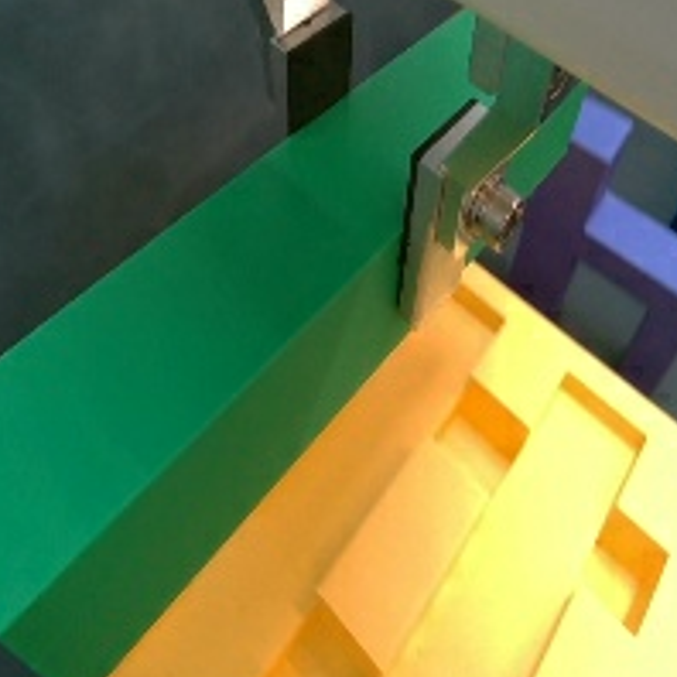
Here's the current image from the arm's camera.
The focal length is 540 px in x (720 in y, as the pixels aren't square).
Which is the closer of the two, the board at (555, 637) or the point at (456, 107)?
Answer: I'd say the point at (456, 107).
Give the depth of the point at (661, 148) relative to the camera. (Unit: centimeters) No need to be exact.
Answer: It's 42cm away.
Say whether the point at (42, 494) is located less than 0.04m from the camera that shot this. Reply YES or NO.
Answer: NO
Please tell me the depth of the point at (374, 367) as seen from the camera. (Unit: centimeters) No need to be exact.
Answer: Depth: 14cm.
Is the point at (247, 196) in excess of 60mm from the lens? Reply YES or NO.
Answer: YES
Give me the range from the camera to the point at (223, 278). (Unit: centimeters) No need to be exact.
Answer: Around 11cm.
